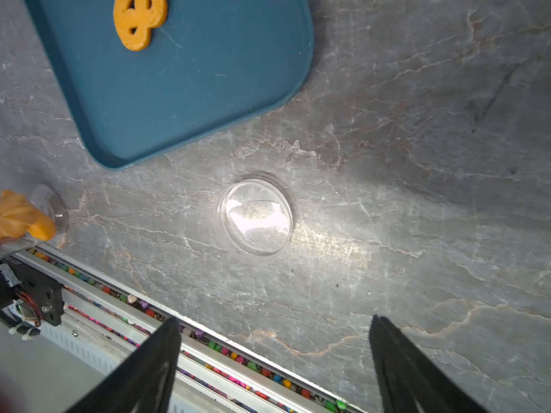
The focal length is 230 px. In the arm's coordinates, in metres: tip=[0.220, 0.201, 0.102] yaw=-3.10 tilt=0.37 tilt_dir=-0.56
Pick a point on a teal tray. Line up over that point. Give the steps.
Teal tray: at (223, 63)
Going straight down, the gripper lands at: (312, 239)
Gap right in the picture ≈ -0.067 m
Gap up in the picture ≈ 0.119 m
Picture right, in the arm's axes = (cos(yaw), sin(yaw)) = (cos(-3.10), sin(-3.10)) = (-0.999, -0.042)
Picture up, in the arm's axes = (-sin(yaw), cos(yaw)) = (0.042, -0.999)
Move = gap right · picture right + gap up · picture up = -0.067 · (-0.999, -0.042) + 0.119 · (0.042, -0.999) = (0.072, -0.116) m
Goal = tip + move = (0.220, 0.201) + (0.072, -0.116) = (0.292, 0.085) m
Length of the move = √(0.072² + (-0.116)²) = 0.137 m
Already lined up (within 0.02 m)? 0.137 ≥ 0.02, so no
